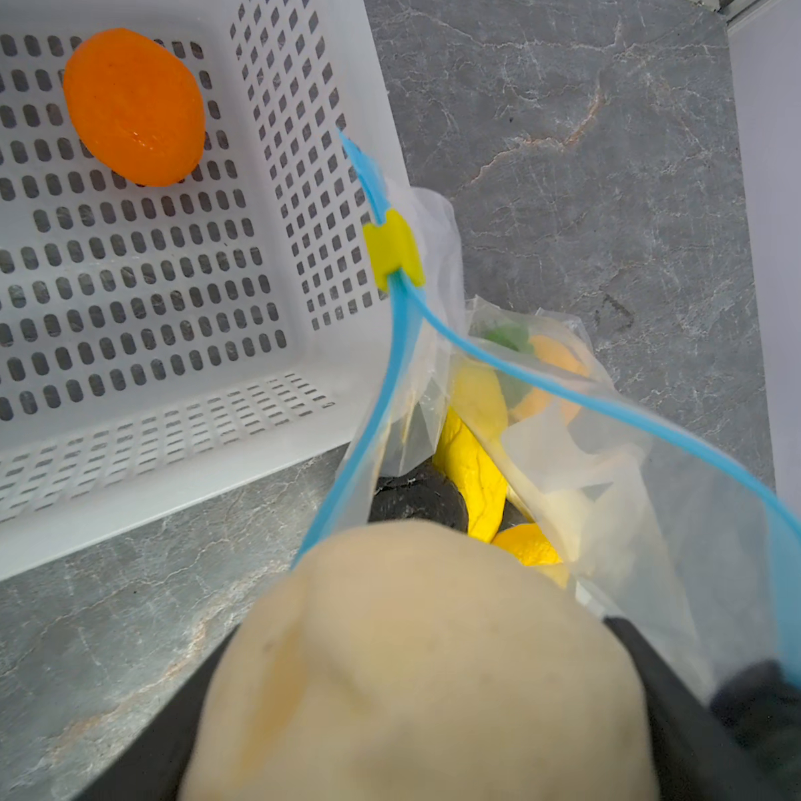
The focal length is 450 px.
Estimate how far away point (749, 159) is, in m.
0.523
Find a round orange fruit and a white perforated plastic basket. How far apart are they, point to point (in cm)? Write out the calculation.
Round orange fruit: pixel (135, 104), depth ≈ 20.3 cm
White perforated plastic basket: pixel (64, 348), depth ≈ 22.6 cm
Gap in the image plane ≈ 11.3 cm
Depth gap = 22.6 - 20.3 = 2.3 cm
Straight-line distance = √(gap in the image plane² + depth gap²) = √(11.3² + 2.3²) = 11.5 cm
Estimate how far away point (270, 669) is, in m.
0.062
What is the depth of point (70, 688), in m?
0.228
